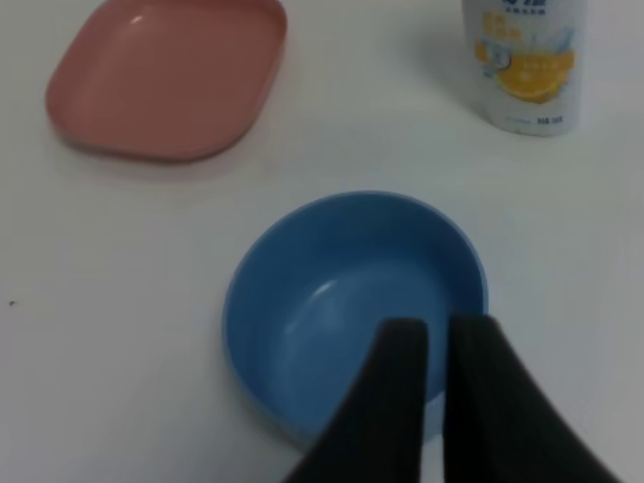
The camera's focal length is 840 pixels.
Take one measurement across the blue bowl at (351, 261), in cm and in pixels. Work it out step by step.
Actual size ≈ 11.2 cm
Edges: (222, 325), (484, 309)
Size in the image = √((484 − 222)² + (325 − 309)²) = 262 px
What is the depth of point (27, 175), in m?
0.486
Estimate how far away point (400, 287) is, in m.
0.409
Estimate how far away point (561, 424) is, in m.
0.088
